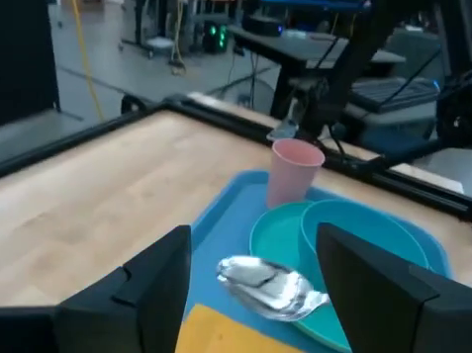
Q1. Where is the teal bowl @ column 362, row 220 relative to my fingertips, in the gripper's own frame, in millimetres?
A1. You'd move 184 millimetres right, 150 millimetres down and 299 millimetres forward.

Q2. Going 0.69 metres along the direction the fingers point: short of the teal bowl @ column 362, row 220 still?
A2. no

